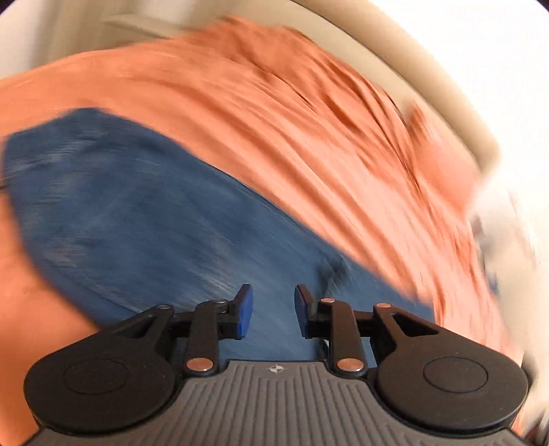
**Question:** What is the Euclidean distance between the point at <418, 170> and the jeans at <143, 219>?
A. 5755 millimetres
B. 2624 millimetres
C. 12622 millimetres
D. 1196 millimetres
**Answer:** D. 1196 millimetres

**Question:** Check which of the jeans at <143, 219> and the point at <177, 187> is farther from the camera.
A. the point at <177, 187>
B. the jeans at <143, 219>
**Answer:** A. the point at <177, 187>

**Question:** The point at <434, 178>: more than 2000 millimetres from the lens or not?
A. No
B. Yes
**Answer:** A. No

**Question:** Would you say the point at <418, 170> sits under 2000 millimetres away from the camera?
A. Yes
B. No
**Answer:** A. Yes

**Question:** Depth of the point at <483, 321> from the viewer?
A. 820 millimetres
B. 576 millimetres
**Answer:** B. 576 millimetres

